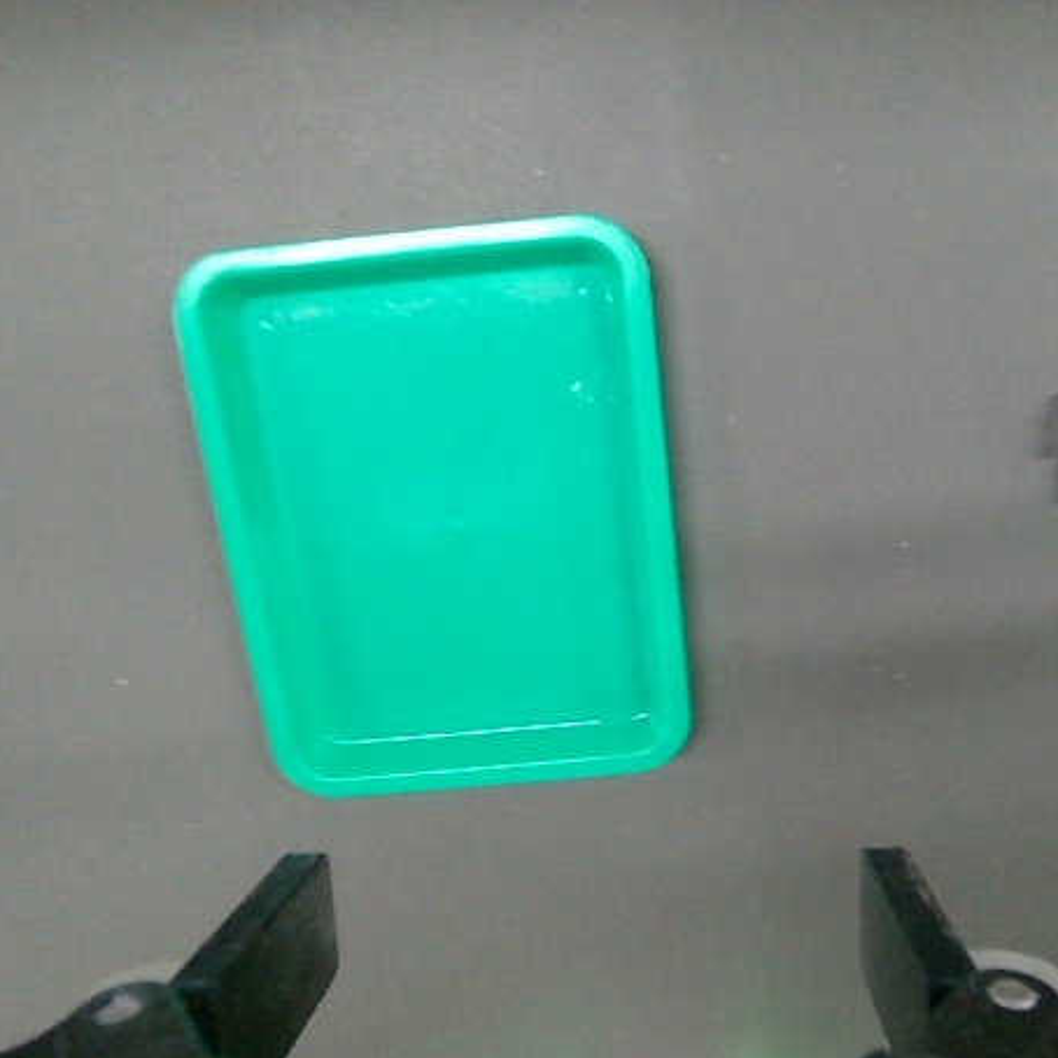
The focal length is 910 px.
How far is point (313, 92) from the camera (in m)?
0.49
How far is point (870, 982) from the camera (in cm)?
14.6
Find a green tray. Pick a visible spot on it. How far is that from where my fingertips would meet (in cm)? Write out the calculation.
Where the fingertips would meet: at (600, 910), depth ≈ 16.4 cm
Green tray: at (429, 425), depth ≈ 53.8 cm
Ahead = object depth − fingertip depth = 53.8 − 16.4 = 37.4 cm
Right of the fingertips ≈ -12.5 cm
Down from the fingertips ≈ -14.8 cm
Straight-line distance = √(ahead² + right² + down²) = √(37.4² + (-12.5)² + (-14.8)²) = 42.1 cm
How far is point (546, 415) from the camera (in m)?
0.54
